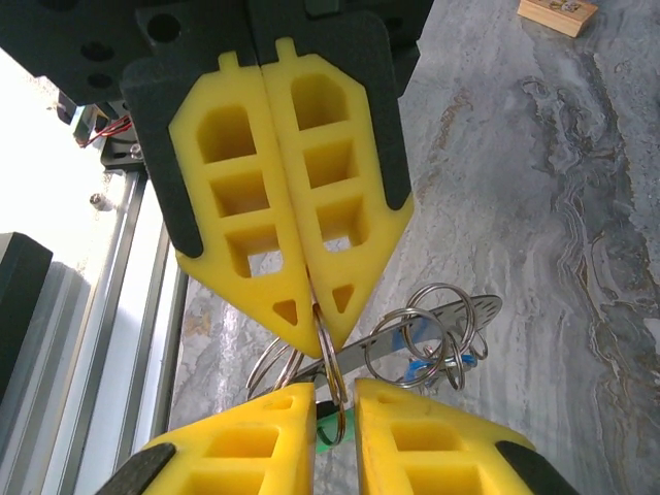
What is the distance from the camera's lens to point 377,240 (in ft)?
0.284

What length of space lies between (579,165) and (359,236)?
10.69 inches

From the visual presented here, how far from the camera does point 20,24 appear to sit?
76mm

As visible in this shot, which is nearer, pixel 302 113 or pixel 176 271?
pixel 302 113

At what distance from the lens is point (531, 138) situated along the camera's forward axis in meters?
0.309

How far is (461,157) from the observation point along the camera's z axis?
1.004 feet

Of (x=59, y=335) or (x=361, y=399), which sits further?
(x=59, y=335)

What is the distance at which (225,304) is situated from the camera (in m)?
0.265

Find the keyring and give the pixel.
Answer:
(454, 315)

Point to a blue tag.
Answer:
(423, 363)

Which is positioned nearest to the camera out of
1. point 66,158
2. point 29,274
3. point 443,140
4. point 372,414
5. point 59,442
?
point 372,414

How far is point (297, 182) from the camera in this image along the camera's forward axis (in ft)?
0.266

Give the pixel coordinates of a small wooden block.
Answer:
[557,12]

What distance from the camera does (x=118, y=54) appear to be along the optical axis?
88 millimetres

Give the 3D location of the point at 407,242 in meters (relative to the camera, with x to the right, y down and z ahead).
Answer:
(0.052, -0.003, 0.275)

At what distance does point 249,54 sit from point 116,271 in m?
0.255

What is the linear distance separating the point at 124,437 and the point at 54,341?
85 mm

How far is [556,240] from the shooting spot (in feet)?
0.874

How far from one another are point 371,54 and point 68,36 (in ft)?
0.201

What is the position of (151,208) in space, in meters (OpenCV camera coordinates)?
(-0.139, -0.030, 0.310)

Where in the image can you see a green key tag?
(331, 431)
